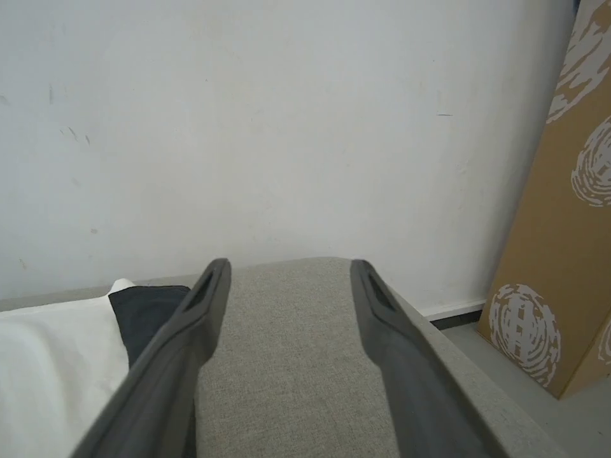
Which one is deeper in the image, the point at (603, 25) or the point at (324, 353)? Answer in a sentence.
It would be the point at (603, 25).
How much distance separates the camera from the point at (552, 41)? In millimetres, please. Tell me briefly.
Roughly 653 millimeters.
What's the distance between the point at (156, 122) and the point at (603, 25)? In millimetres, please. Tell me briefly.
784 millimeters
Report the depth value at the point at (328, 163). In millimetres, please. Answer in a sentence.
That's 608 millimeters.
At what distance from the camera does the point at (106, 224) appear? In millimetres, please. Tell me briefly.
About 521 millimeters.
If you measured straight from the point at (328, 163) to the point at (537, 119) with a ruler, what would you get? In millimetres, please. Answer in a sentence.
My estimate is 513 millimeters.
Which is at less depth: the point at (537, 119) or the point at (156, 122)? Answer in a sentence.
The point at (156, 122) is closer to the camera.
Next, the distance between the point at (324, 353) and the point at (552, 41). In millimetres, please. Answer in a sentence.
I get 796 millimeters.
